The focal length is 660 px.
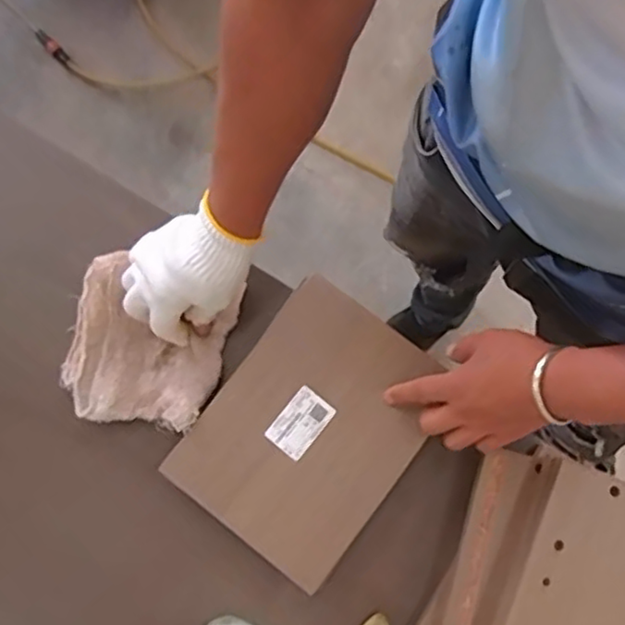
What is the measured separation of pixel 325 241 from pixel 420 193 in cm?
72.4

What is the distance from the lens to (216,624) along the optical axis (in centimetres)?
59.3

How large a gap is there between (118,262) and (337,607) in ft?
1.283

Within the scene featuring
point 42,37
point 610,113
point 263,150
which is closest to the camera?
point 610,113

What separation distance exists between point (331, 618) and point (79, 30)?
1.272m

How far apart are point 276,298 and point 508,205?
0.874 feet

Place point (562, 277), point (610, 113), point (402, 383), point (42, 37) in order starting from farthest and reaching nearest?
point (42, 37) > point (402, 383) > point (562, 277) > point (610, 113)

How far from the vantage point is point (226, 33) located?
435 millimetres

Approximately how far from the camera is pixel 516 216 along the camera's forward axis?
48.8 centimetres

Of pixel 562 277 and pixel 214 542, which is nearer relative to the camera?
pixel 562 277

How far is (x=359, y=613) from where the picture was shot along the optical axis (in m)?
0.623

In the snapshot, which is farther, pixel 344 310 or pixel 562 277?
pixel 344 310

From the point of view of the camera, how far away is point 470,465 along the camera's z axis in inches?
25.49

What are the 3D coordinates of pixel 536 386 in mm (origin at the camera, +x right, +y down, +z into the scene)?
(169, 55, 498)

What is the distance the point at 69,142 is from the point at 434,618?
112.0 centimetres

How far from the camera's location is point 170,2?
4.467 ft

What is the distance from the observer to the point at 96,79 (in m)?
1.349

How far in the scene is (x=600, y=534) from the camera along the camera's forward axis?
22.08 inches

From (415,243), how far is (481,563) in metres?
0.381

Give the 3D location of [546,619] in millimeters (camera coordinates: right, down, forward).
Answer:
(194, 254, 550)

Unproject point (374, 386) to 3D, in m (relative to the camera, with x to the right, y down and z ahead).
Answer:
(0.058, 0.069, 0.622)

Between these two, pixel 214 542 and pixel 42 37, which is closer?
pixel 214 542

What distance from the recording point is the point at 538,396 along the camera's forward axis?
0.500m
